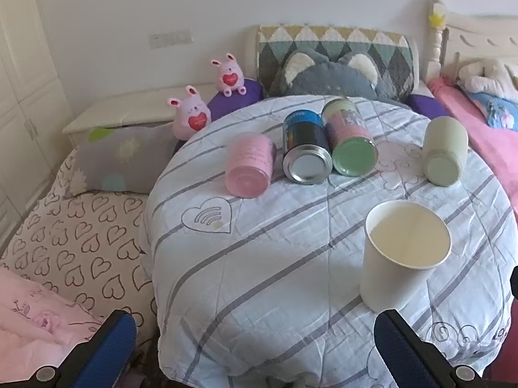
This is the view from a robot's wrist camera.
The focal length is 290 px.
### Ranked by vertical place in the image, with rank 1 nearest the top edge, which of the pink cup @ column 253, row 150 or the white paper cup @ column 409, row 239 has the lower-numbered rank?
the pink cup

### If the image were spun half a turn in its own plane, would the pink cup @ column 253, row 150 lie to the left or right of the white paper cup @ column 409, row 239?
right

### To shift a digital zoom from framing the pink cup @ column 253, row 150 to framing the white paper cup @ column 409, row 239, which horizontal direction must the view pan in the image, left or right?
right

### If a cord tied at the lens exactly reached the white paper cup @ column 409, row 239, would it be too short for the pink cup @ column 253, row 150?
yes

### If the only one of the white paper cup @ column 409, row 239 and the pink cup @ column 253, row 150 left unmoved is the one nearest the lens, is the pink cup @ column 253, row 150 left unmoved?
no

